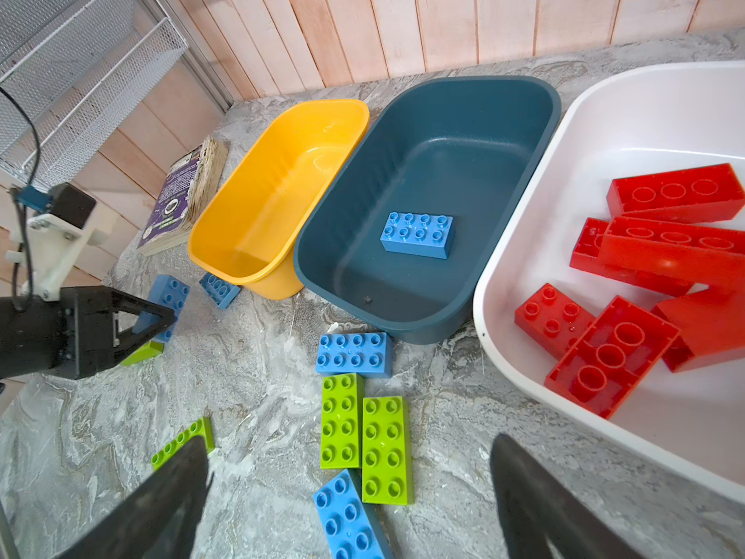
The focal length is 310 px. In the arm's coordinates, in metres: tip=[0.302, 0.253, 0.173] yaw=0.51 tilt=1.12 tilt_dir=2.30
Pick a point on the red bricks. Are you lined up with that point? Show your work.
Red bricks: pixel (676, 251)
Spot straight below the gripper: (440, 481)
Error right in the image ~ 0.157 m
Error up in the image ~ 0.094 m
Image right, in the arm's axes = (cos(yaw), sin(yaw)) = (cos(0.51), sin(0.51)) = (0.873, 0.488)
Image up, in the arm's axes = (-sin(yaw), cos(yaw)) = (-0.488, 0.873)
Move = error right * image right + error up * image up = 0.157 * (0.873, 0.488) + 0.094 * (-0.488, 0.873) = (0.091, 0.159) m
New position = tip + move = (0.302, 0.253) + (0.091, 0.159) = (0.393, 0.412) m
Length of the move = sqrt(0.091**2 + 0.159**2) = 0.183 m
Lined up (within 0.02 m)? 0.183 >= 0.02, so no
